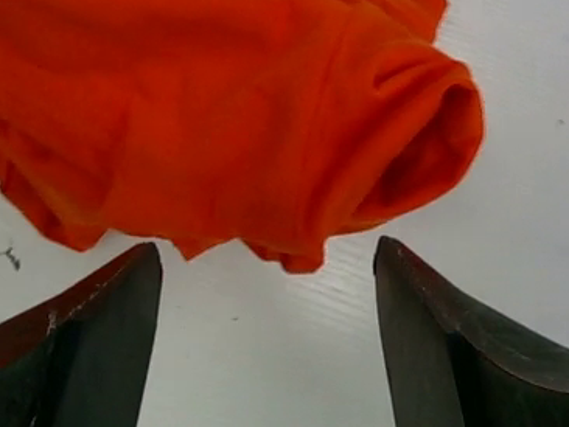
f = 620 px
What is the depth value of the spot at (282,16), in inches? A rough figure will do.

8 inches

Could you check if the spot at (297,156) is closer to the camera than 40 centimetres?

yes

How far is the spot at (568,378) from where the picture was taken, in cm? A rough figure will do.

7 centimetres

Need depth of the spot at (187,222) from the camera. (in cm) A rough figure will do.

22 centimetres

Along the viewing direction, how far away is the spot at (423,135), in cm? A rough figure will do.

21 centimetres

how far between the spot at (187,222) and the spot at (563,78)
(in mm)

219 millimetres

